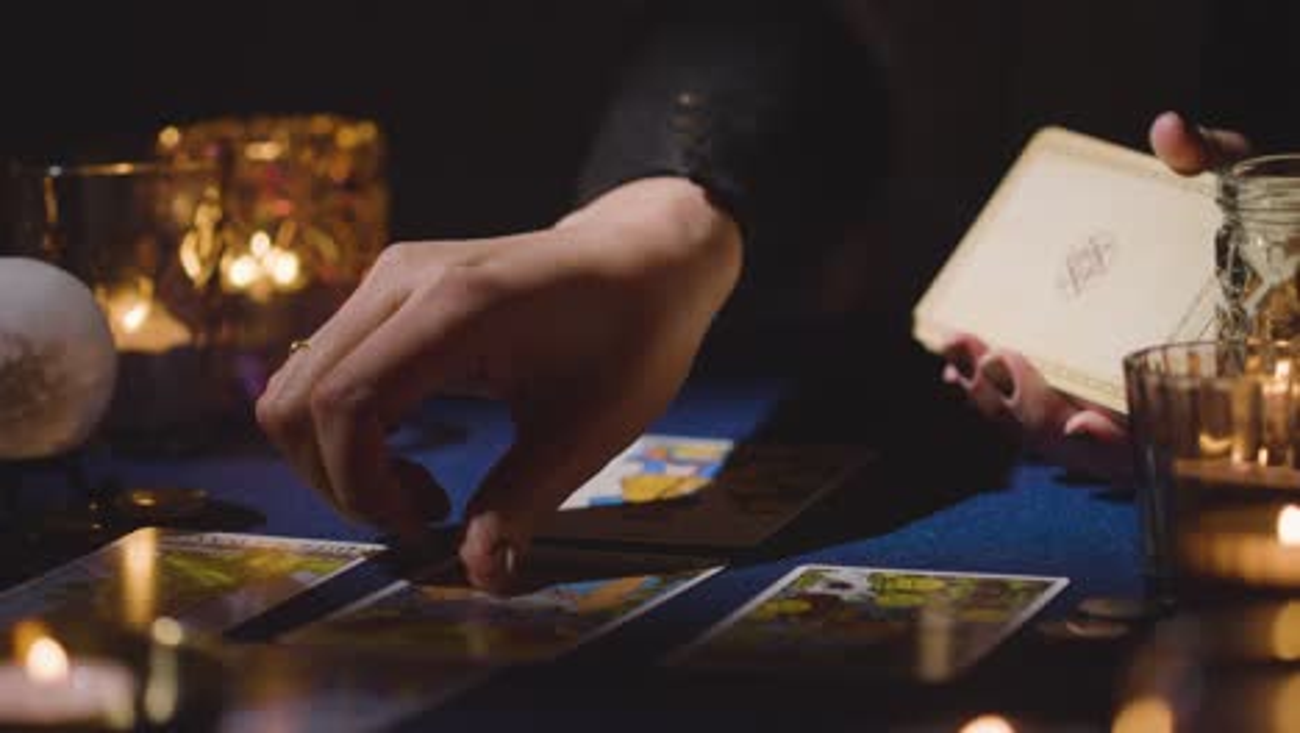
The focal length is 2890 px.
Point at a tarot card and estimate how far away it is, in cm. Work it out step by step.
Location: (506, 620)
Edges: (284, 642), (712, 570)
Size in the image = √((712 - 284)² + (642 - 570)²) = 434 px
True size ≈ 10.6 cm
Distance = focal length × true size / size in the image = 2890 × 10.6 / 434 = 70.6 cm
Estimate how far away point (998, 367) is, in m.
0.837
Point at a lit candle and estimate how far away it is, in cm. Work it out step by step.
Location: (143, 323)
Edges: (98, 292), (184, 345)
Size in the image = √((184 - 98)² + (345 - 292)²) = 101 px
True size ≈ 3.2 cm
Distance = focal length × true size / size in the image = 2890 × 3.2 / 101 = 91.6 cm
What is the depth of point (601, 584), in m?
0.727
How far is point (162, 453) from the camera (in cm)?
88.4
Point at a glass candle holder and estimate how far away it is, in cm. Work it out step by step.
Location: (287, 223)
Edges: (259, 390), (295, 118)
Size in the image = √((295 - 259)² + (390 - 118)²) = 274 px
True size ≈ 9.0 cm
Distance = focal length × true size / size in the image = 2890 × 9.0 / 274 = 94.9 cm
